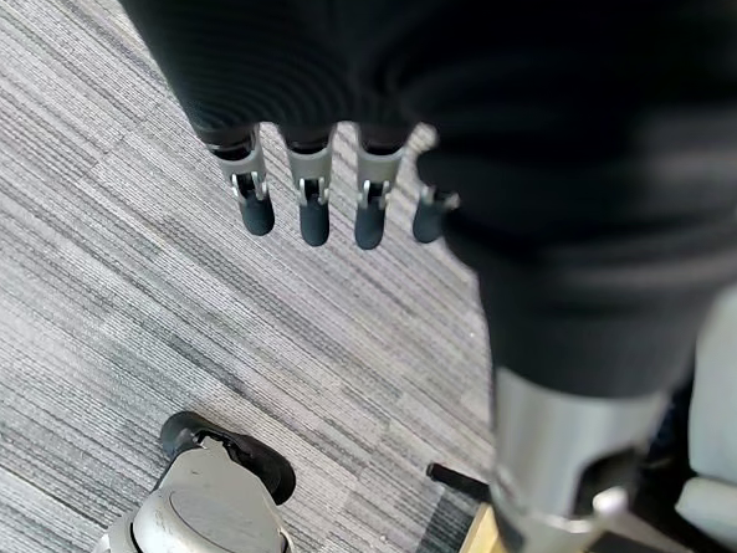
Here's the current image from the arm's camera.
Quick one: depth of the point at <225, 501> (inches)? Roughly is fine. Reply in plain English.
Relative to the camera, the point at <225, 501> sits at a depth of 9 inches.

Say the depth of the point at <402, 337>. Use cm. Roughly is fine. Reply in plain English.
The z-distance from the camera to the point at <402, 337> is 60 centimetres.

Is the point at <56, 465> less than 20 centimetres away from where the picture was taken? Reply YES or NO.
NO

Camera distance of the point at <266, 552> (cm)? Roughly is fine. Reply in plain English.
The point at <266, 552> has a depth from the camera of 21 centimetres.

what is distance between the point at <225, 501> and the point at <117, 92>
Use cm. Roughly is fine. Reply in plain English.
As the crow flies, the point at <225, 501> to the point at <117, 92> is 54 centimetres.

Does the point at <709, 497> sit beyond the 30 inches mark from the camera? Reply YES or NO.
NO

